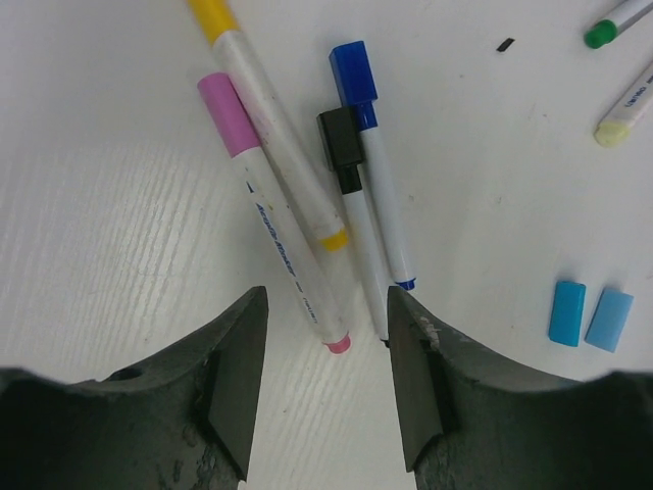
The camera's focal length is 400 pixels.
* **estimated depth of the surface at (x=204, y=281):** 163 mm
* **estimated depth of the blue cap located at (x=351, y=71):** 154 mm
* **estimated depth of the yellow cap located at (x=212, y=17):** 144 mm
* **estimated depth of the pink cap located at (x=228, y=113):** 149 mm
